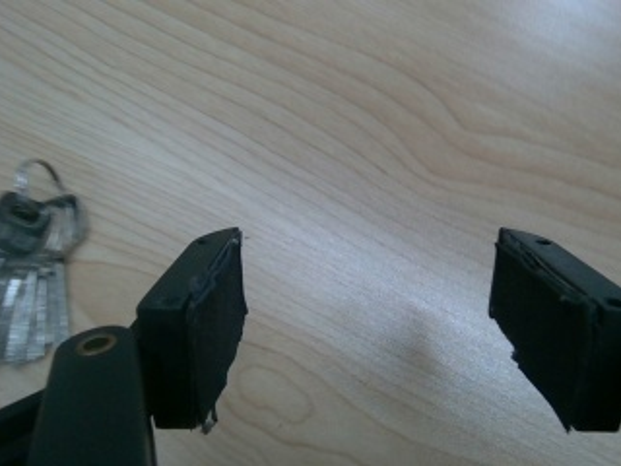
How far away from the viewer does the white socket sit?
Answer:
There isn't a white socket in this view.
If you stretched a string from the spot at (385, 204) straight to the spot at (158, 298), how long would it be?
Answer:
9.9 centimeters
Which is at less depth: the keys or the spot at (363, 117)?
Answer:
the keys
